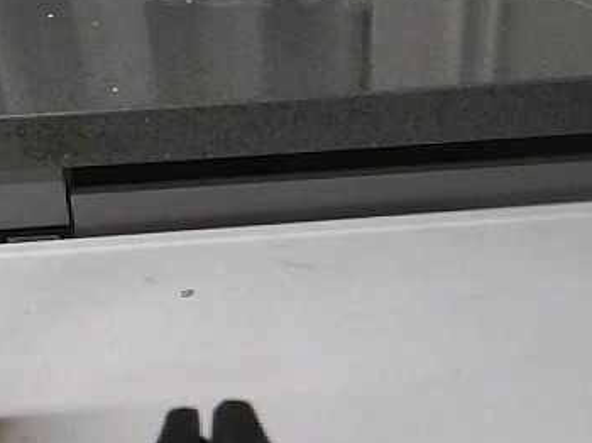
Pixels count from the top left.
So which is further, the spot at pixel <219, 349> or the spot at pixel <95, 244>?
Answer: That would be the spot at pixel <95, 244>.
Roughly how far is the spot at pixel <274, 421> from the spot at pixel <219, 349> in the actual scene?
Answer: About 7.1 centimeters, straight-line.
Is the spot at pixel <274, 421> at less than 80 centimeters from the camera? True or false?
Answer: true
